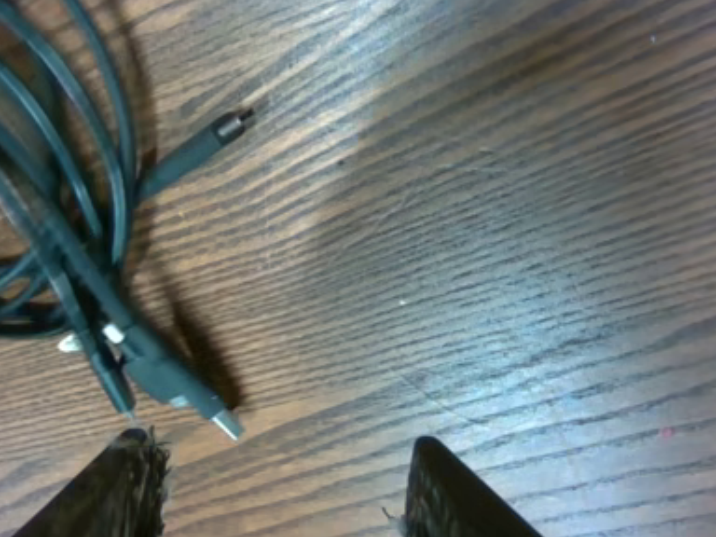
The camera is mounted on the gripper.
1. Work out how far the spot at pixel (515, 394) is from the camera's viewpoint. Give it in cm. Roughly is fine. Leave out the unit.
17
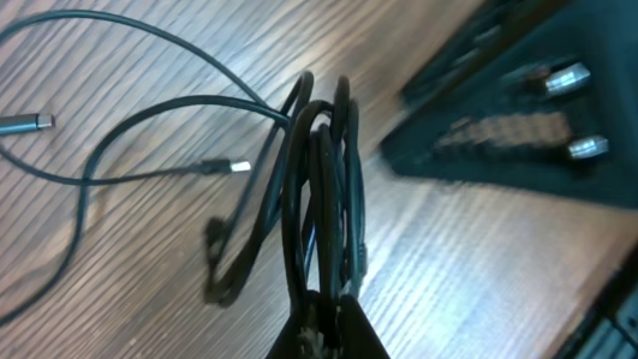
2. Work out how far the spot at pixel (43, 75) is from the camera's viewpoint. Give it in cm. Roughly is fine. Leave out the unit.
24
